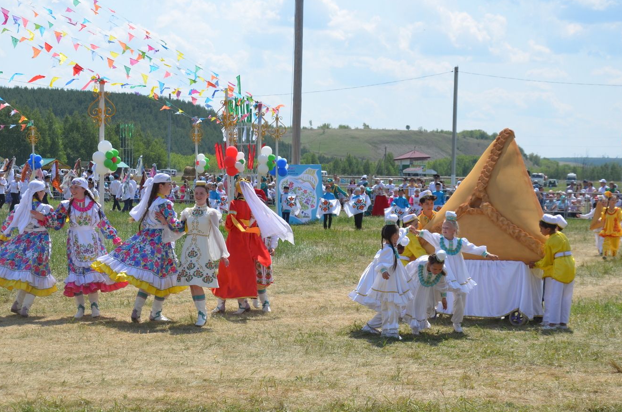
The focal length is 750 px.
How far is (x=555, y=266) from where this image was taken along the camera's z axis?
9.12 m

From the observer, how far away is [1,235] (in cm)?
919

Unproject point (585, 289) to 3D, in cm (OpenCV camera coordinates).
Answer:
(463, 141, 1277)

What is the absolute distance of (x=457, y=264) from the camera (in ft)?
28.7

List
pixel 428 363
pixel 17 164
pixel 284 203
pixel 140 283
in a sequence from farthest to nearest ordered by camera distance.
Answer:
1. pixel 17 164
2. pixel 284 203
3. pixel 140 283
4. pixel 428 363

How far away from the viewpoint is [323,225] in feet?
79.1

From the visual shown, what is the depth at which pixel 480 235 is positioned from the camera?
9.63 m

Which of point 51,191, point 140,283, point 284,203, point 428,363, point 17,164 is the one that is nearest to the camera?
point 428,363

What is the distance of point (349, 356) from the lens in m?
7.44

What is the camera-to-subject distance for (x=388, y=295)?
27.2 ft

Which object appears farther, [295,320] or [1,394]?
[295,320]

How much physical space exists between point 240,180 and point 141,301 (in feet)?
6.80

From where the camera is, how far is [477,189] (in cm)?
983

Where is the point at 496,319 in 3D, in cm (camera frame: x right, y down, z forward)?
(241, 148, 978)

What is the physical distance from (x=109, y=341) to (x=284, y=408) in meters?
2.97

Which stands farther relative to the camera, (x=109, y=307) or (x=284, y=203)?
(x=284, y=203)

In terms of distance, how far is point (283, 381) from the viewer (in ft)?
21.0

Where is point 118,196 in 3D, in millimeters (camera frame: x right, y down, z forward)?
(-7472, -367, 29016)

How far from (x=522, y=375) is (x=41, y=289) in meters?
5.60

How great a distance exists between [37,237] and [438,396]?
542cm

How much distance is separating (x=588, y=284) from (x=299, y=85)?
9.40m

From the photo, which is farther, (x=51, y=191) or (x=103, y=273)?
(x=51, y=191)

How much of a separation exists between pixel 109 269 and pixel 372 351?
3.18 meters
